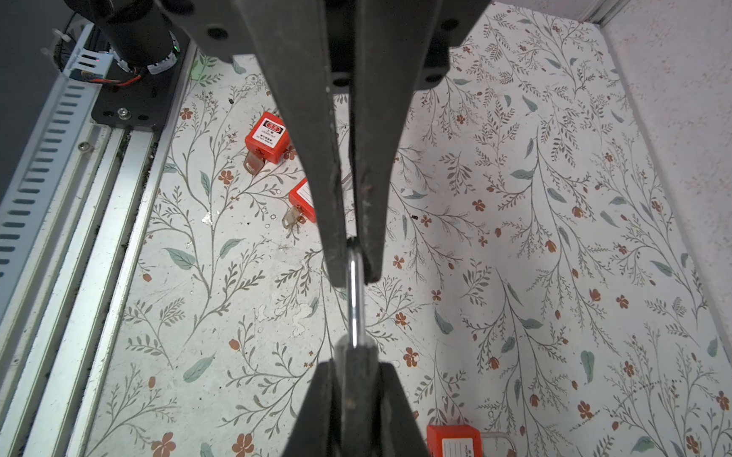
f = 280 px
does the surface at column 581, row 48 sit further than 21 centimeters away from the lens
yes
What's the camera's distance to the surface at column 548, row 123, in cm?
45.0
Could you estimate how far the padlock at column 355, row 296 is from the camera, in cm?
8.4
